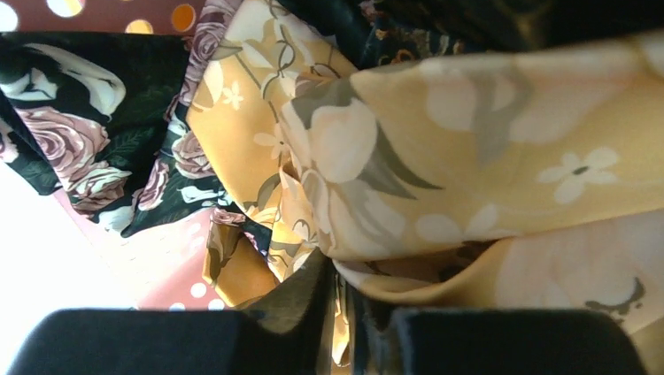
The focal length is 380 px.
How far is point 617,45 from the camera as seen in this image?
62 millimetres

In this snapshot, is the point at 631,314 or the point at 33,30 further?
the point at 33,30

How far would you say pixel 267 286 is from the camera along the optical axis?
19.6 centimetres

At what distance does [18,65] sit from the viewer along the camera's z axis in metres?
0.086

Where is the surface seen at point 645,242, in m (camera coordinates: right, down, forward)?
(0.060, 0.011, 0.071)

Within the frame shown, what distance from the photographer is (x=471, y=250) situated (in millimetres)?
85

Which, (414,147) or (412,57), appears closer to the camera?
(414,147)

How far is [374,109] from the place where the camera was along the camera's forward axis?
77 mm

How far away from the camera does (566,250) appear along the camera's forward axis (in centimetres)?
7.5

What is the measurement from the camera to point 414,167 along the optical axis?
0.077 metres

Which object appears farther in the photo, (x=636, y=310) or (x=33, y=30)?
(x=33, y=30)

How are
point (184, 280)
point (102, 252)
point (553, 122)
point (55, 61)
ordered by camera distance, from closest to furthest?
point (553, 122), point (55, 61), point (102, 252), point (184, 280)

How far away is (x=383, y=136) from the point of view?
0.255ft

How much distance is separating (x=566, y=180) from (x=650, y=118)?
0.016 meters

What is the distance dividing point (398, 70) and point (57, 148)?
3.88 inches

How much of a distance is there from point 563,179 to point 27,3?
12.5 centimetres

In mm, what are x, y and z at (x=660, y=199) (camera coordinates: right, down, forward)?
(61, 2, 68)

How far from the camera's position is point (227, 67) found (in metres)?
0.113

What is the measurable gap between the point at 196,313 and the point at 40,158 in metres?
0.112

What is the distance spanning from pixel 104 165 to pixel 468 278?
0.383 ft

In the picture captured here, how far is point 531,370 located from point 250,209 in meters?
0.113

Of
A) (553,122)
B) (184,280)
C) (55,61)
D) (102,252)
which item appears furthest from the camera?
(184,280)

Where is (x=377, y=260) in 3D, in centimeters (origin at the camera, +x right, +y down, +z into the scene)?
(1.1, 1.7, 9.1)
